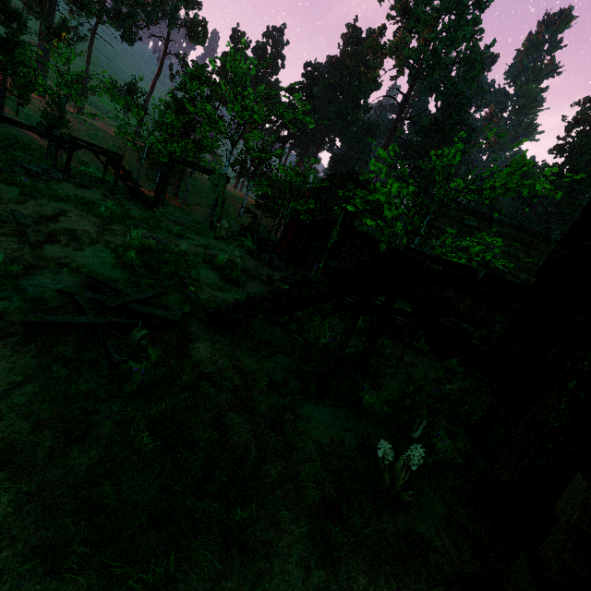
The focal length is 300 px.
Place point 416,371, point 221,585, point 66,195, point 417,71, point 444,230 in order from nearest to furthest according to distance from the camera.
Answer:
point 221,585 → point 416,371 → point 66,195 → point 444,230 → point 417,71

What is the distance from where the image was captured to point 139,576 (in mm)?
1921

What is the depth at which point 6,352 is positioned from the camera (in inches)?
123

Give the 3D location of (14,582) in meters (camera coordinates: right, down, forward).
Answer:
(-1.67, 1.71, 1.76)

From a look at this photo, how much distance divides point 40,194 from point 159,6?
46.7 meters

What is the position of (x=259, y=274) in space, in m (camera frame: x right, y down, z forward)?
(-1.38, -0.78, 11.15)

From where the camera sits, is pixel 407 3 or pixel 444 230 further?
pixel 407 3

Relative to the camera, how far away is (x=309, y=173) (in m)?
15.3

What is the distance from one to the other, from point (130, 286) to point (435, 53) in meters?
56.8

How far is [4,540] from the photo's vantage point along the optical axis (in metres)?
1.90

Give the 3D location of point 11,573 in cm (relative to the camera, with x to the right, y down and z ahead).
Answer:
(-172, 168, 179)

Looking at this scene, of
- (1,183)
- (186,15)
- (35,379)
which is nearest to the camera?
(35,379)

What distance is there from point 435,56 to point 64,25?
48018 millimetres

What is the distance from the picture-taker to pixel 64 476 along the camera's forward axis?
2.30m

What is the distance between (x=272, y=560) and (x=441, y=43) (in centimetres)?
5938

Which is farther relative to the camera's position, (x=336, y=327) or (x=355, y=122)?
(x=355, y=122)

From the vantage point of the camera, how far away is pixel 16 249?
5617 millimetres

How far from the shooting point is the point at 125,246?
7.74 m

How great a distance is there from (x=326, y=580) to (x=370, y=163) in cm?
602

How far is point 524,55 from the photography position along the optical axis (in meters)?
71.6

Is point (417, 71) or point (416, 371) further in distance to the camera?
point (417, 71)

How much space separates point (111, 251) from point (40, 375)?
499cm

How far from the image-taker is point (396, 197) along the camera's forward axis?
6.22 m
